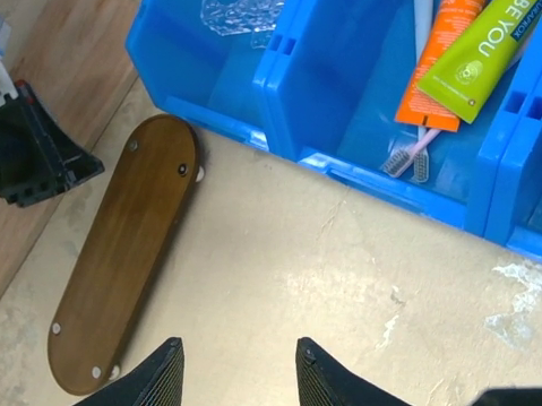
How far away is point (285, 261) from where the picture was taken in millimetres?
426

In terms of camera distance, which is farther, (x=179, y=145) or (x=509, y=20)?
(x=179, y=145)

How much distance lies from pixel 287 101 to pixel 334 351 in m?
0.20

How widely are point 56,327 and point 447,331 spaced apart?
40.2cm

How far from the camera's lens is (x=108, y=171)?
0.56 m

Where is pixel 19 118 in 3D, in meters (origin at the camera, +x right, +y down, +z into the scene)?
(-0.207, -0.070, 0.396)

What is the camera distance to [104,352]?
481 millimetres

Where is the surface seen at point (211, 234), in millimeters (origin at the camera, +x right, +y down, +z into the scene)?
(-58, 31, 470)

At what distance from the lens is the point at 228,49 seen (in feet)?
1.59

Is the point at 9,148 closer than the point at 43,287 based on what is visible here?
Yes

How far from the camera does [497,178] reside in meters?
0.26

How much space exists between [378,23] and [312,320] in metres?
0.24

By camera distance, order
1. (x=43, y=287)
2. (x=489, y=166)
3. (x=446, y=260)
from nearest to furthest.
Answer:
(x=489, y=166), (x=446, y=260), (x=43, y=287)

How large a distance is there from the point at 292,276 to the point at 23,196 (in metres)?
0.25

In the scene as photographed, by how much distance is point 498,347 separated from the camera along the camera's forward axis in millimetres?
335

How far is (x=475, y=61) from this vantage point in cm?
34.0

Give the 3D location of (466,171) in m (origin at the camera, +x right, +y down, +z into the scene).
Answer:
(0.141, -0.023, 0.361)

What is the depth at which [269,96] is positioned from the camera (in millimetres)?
331

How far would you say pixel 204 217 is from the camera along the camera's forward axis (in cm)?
47.8

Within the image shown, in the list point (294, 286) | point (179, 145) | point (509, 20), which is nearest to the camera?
point (509, 20)

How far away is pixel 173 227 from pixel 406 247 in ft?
0.71

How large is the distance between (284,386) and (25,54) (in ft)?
1.84

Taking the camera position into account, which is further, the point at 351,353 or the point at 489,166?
the point at 351,353
